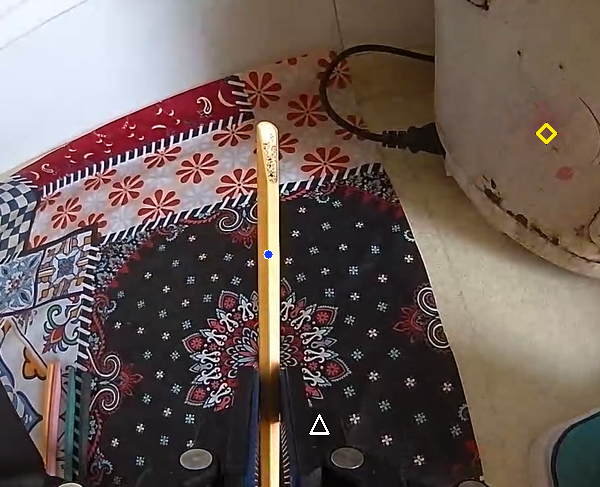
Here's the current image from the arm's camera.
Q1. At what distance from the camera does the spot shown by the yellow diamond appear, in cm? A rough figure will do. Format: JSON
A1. {"answer_cm": 17}

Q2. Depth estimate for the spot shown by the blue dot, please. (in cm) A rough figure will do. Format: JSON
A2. {"answer_cm": 12}

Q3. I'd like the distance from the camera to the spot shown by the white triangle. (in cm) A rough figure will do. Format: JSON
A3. {"answer_cm": 9}

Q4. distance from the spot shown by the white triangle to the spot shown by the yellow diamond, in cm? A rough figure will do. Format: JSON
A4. {"answer_cm": 17}

